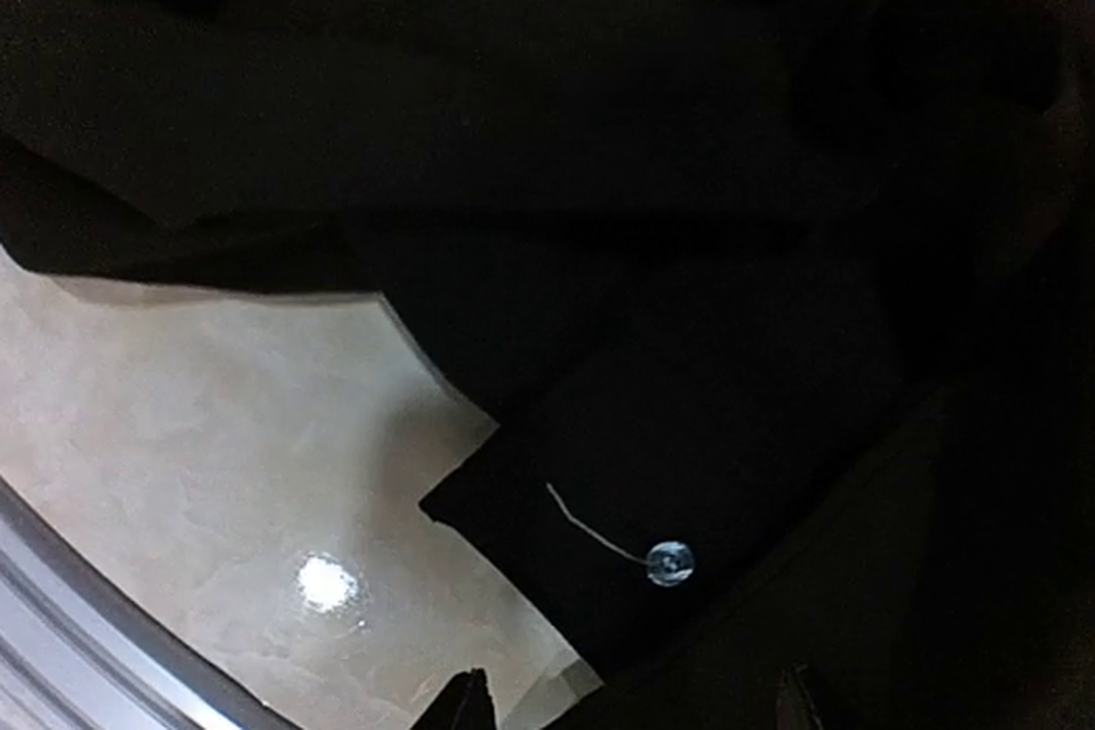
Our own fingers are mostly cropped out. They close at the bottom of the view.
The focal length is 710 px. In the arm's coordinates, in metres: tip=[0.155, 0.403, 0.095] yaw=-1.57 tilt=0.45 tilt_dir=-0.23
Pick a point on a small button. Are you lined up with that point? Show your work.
Small button: at (672, 562)
Spot straight below the gripper: (601, 568)
Offset right in the image ≈ 0.017 m
Offset up in the image ≈ 0.000 m
Image right, in the arm's axes = (cos(yaw), sin(yaw)) = (cos(-1.57), sin(-1.57)) = (0.001, -1.000)
Image up, in the arm's axes = (-sin(yaw), cos(yaw)) = (1.000, 0.001)
Move = offset right * image right + offset up * image up = 0.017 * (0.001, -1.000) + 0.000 * (1.000, 0.001) = (0.000, -0.017) m
New position = tip + move = (0.155, 0.403) + (0.000, -0.017) = (0.155, 0.386) m
Distance to move = sqrt(0.000^2 + (-0.017)^2) = 0.017 m
Lined up (within 0.02 m)? 0.017 < 0.02, so yes
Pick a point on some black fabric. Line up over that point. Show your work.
Black fabric: at (687, 259)
Spot straight below the gripper: (601, 568)
Offset right in the image ≈ 0.020 m
Offset up in the image ≈ 0.070 m
Image right, in the arm's axes = (cos(yaw), sin(yaw)) = (cos(-1.57), sin(-1.57)) = (0.001, -1.000)
Image up, in the arm's axes = (-sin(yaw), cos(yaw)) = (1.000, 0.001)
Move = offset right * image right + offset up * image up = 0.020 * (0.001, -1.000) + 0.070 * (1.000, 0.001) = (0.070, -0.020) m
New position = tip + move = (0.155, 0.403) + (0.070, -0.020) = (0.225, 0.383) m
Distance to move = sqrt(0.070^2 + (-0.020)^2) = 0.073 m
Lined up to begin with (within 0.02 m)? 0.073 >= 0.02, so no
